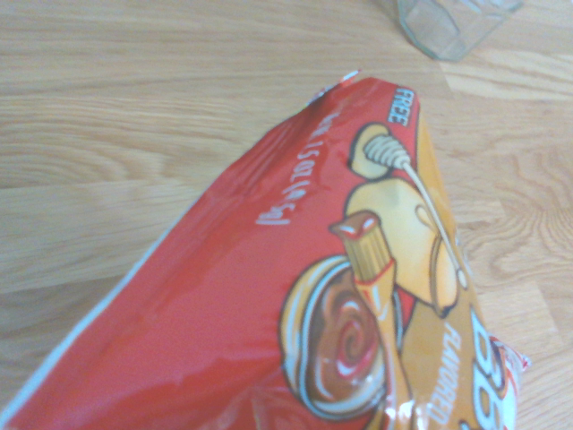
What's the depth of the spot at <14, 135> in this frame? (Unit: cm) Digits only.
26
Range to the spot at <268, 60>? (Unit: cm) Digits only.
35
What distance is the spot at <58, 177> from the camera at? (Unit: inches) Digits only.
10
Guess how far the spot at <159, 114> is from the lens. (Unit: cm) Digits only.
30
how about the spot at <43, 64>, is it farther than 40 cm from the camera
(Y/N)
N
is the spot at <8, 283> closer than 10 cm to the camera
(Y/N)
N
